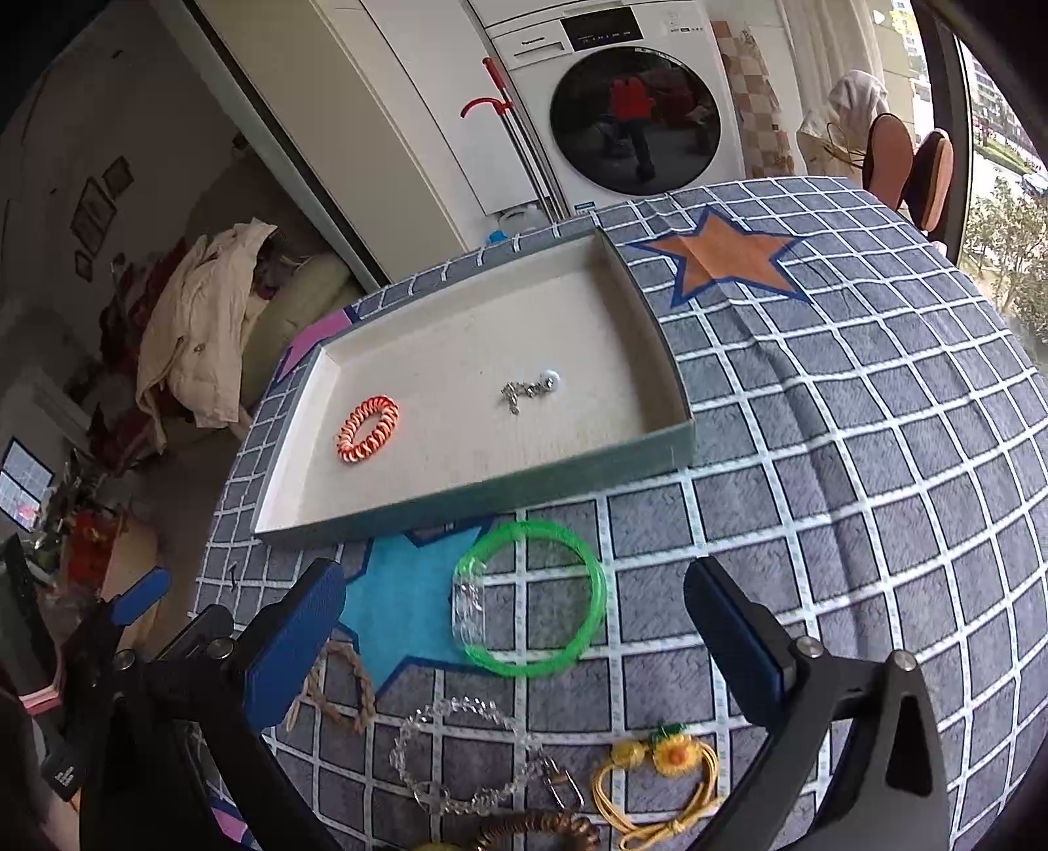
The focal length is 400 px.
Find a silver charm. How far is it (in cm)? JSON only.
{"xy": [547, 382], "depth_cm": 24.5}
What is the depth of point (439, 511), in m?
0.208
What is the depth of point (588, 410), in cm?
22.7
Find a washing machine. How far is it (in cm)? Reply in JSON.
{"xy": [620, 119], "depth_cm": 81.6}
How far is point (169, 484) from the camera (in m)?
1.342
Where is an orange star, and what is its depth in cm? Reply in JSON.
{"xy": [718, 252], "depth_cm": 26.6}
